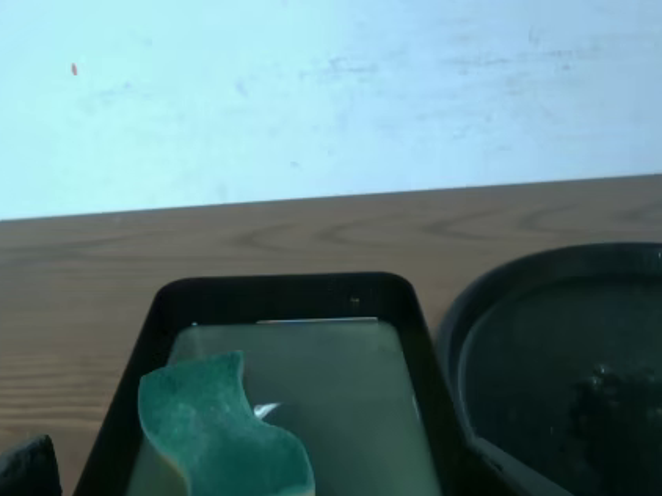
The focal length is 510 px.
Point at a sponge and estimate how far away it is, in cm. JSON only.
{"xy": [229, 457], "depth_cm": 25.9}
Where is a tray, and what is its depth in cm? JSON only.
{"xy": [614, 394], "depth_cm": 30.8}
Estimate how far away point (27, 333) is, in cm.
42.1
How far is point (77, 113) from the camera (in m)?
0.563
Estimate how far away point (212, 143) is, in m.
0.570
